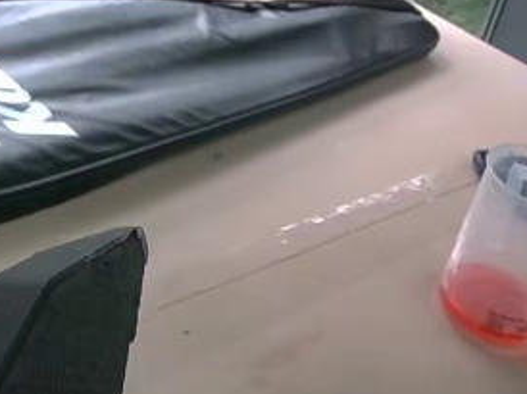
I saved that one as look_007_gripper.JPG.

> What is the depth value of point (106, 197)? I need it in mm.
approximately 412mm
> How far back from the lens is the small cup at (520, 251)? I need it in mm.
approximately 375mm
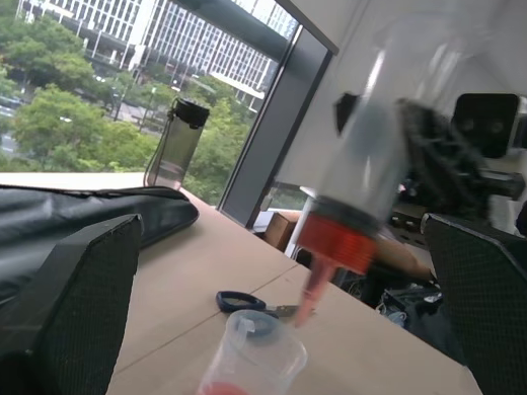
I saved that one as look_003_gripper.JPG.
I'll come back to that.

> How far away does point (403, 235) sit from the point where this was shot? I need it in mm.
approximately 244mm
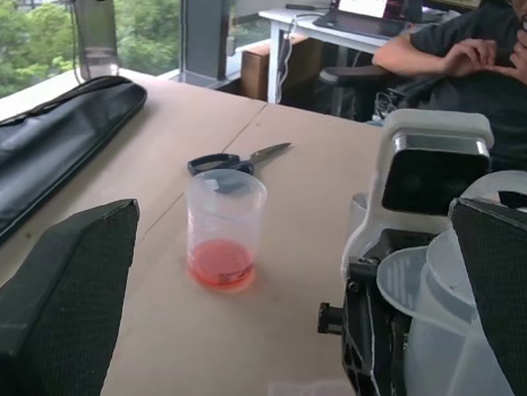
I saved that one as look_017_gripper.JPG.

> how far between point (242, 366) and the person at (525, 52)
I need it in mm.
approximately 801mm
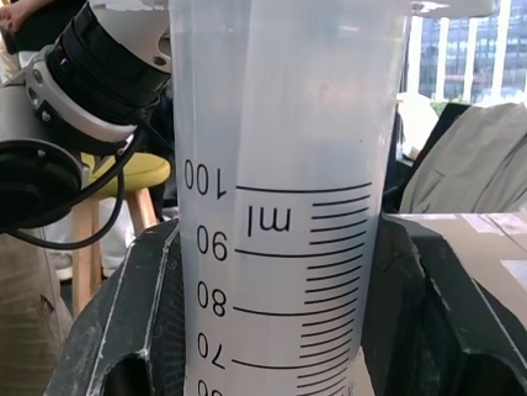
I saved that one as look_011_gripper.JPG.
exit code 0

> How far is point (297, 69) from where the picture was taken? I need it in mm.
approximately 68mm
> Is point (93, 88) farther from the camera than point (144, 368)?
yes
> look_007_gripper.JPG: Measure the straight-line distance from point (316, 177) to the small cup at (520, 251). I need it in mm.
approximately 157mm
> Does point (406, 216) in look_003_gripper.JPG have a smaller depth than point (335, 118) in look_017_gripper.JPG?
yes
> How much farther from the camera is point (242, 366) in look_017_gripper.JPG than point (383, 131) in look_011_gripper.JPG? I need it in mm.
268mm
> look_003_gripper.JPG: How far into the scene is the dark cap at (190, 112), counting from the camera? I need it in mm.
approximately 758mm
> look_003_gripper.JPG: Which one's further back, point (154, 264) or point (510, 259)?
point (154, 264)
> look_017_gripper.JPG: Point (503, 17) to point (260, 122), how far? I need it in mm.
approximately 743mm
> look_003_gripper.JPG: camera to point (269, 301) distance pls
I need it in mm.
approximately 568mm
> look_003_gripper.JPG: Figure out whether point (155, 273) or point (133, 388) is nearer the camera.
point (133, 388)
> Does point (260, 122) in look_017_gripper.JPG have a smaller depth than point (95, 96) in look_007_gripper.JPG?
no
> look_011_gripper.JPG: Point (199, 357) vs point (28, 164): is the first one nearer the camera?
yes
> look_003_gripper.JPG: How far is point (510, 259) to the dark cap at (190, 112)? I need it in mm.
approximately 729mm
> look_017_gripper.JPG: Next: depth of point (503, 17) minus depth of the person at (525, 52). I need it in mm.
approximately 243mm
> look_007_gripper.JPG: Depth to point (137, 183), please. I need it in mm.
approximately 431mm
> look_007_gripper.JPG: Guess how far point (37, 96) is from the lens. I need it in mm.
approximately 443mm
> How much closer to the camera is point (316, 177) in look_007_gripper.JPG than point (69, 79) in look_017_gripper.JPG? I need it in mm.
265mm
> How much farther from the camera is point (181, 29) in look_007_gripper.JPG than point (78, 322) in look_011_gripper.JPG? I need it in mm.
514mm
